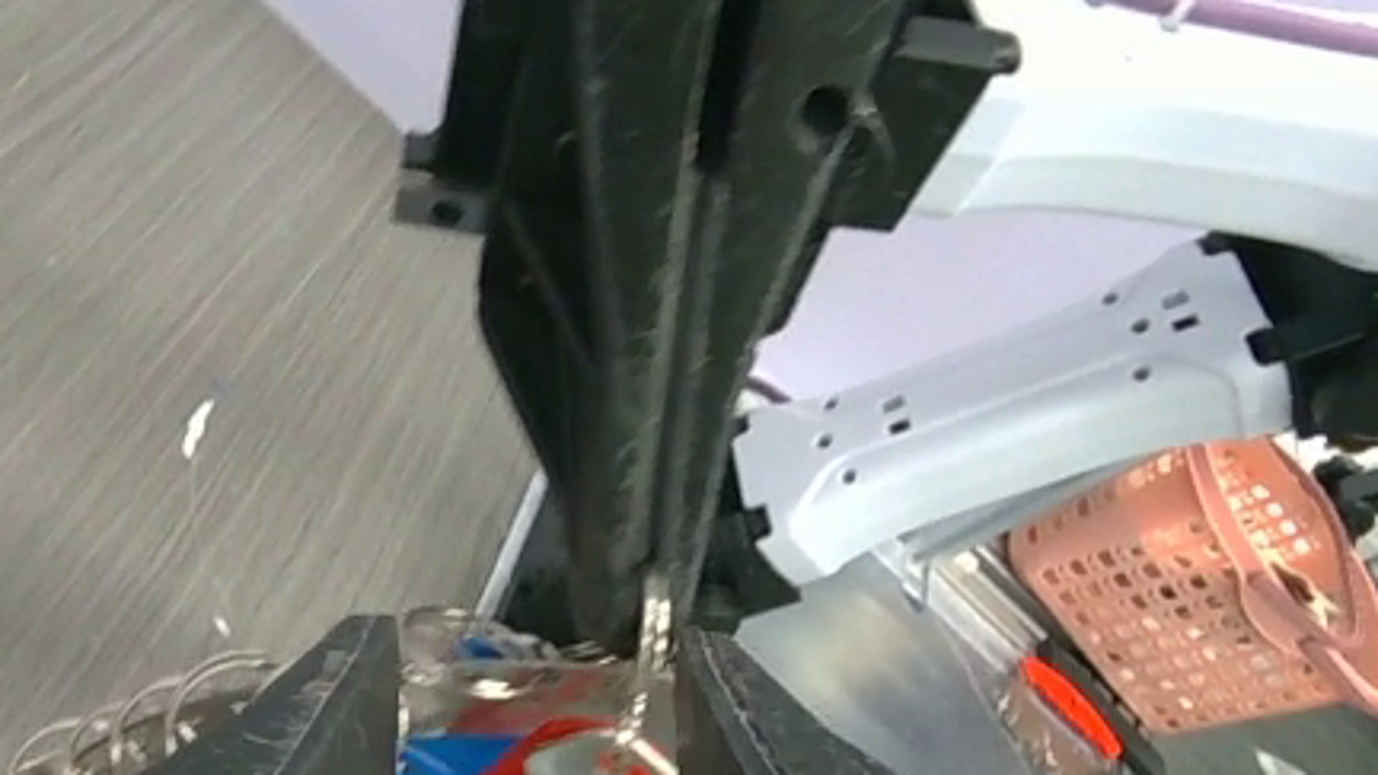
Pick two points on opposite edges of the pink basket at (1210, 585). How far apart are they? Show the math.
Real span ≈ 23.5 cm
Edges: (1105, 677), (1348, 542)
Span in pixels = √((1348 − 1105)² + (677 − 542)²) = 278 px
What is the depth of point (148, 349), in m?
0.541
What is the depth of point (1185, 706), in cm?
100.6
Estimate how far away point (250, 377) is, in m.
0.572
